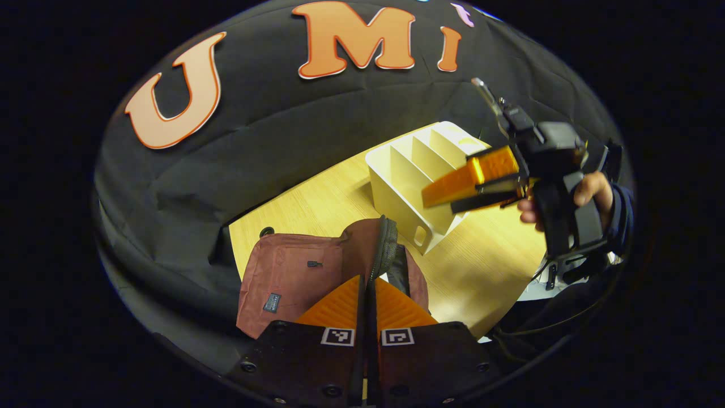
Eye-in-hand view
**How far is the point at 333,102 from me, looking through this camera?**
424 millimetres

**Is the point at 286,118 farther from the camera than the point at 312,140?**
nope

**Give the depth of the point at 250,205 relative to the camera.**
554 millimetres

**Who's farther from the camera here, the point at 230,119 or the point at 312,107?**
the point at 312,107

